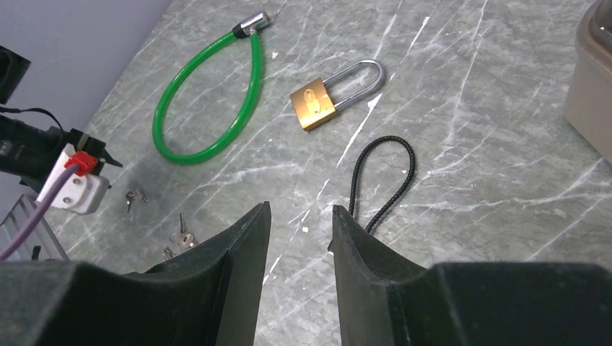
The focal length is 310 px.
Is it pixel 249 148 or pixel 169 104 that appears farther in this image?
pixel 169 104

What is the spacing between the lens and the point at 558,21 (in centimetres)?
30.6

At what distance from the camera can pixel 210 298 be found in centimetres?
6.3

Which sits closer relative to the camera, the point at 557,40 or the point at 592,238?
the point at 592,238

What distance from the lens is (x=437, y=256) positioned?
0.283 m

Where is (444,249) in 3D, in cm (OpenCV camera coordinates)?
(12.1, 7.0, 28.2)

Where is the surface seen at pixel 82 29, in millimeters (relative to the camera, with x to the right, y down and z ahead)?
(-411, -256, 556)

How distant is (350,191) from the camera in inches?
13.27

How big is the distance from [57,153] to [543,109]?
0.505 meters

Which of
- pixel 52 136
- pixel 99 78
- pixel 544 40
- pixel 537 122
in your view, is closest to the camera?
pixel 537 122

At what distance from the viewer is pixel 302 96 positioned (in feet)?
1.261

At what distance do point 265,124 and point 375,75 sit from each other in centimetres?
15.3

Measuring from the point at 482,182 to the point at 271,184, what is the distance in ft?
0.742

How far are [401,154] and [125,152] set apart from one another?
451 mm

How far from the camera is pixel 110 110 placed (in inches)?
22.94

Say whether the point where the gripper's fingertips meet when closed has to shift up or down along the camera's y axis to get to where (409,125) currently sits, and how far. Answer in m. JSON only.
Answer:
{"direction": "up", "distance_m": 0.068}

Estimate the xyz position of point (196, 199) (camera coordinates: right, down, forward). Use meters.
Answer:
(-0.155, 0.038, 0.423)

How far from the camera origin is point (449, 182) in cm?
29.9

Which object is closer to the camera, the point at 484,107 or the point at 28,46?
the point at 484,107

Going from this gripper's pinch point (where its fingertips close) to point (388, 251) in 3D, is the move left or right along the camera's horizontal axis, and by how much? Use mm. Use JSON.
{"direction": "right", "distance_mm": 28}

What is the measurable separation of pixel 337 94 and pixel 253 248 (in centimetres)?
30.9

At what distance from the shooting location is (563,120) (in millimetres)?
276

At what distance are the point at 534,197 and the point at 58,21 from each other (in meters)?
0.731

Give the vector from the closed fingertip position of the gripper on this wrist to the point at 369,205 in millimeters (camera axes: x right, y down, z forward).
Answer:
(65, 17, 174)

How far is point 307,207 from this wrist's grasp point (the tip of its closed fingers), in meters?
0.204

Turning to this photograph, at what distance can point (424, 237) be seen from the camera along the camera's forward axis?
0.293 metres

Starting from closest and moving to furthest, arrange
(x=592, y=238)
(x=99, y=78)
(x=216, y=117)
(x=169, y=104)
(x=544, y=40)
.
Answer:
(x=592, y=238) → (x=544, y=40) → (x=216, y=117) → (x=169, y=104) → (x=99, y=78)
